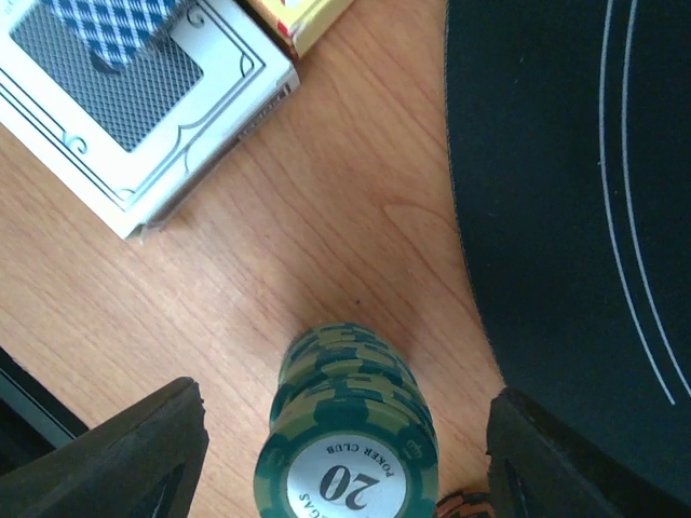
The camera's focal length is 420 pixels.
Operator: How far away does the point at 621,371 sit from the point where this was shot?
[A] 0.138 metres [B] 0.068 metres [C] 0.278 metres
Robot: A
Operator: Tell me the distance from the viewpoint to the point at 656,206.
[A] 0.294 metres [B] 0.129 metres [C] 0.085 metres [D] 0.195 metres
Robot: B
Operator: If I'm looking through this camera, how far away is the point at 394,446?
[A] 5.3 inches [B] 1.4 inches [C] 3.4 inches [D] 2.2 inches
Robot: C
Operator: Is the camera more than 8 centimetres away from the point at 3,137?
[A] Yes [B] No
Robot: A
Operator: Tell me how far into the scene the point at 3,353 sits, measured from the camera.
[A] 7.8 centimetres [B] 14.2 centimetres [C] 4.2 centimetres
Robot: B
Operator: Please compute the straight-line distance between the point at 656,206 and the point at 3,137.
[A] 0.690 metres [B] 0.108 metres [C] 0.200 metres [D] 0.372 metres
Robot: C
